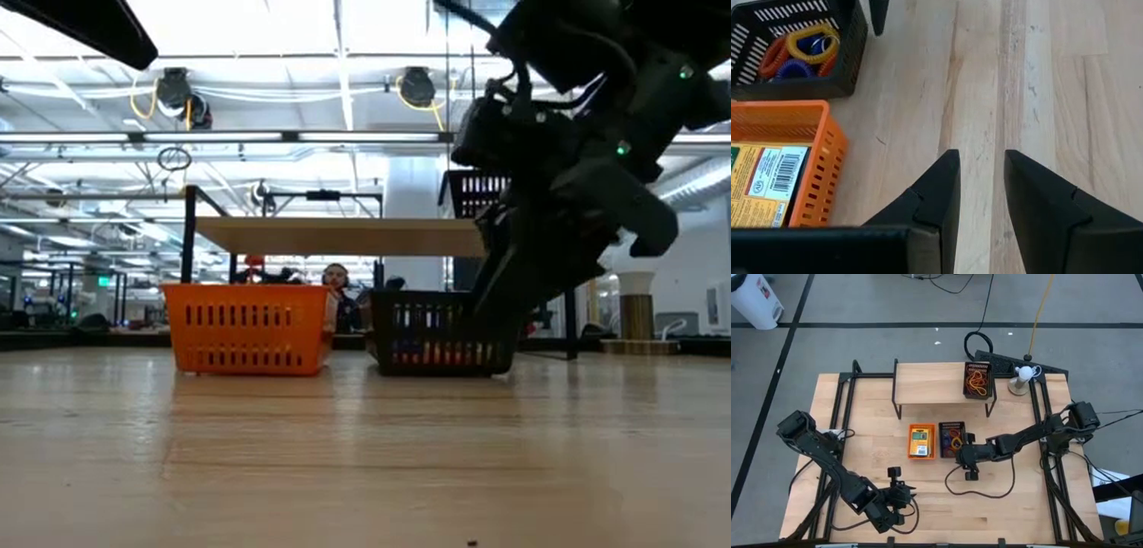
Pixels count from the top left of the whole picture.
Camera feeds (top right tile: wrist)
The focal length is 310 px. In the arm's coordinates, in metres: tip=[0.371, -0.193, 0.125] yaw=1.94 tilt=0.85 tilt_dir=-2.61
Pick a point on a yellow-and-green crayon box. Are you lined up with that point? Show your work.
Yellow-and-green crayon box: pixel (740, 181)
Going straight down, the gripper lands at: (1000, 216)
Gap right in the image: about -0.199 m
Gap up in the image: about 0.026 m
Image right, in the arm's axes = (cos(yaw), sin(yaw)) = (cos(1.94), sin(1.94)) = (-0.361, 0.933)
Image up, in the arm's axes = (-sin(yaw), cos(yaw)) = (-0.933, -0.361)
Move = gap right * image right + gap up * image up = -0.199 * (-0.361, 0.933) + 0.026 * (-0.933, -0.361) = (0.048, -0.195) m
Goal = tip + move = (0.371, -0.193) + (0.048, -0.195) = (0.419, -0.388) m
Length of the move = sqrt(0.048^2 + (-0.195)^2) = 0.201 m
Lined up (within 0.02 m)? 0.201 >= 0.02, so no
